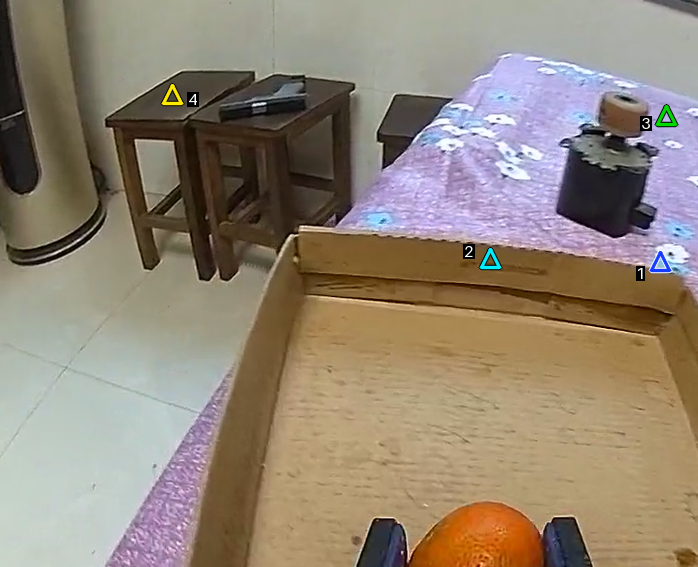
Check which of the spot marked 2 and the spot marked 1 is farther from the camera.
the spot marked 1
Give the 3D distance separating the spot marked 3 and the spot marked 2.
approx. 452 millimetres
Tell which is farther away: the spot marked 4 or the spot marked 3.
the spot marked 4
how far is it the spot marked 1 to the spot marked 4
approx. 1390 millimetres
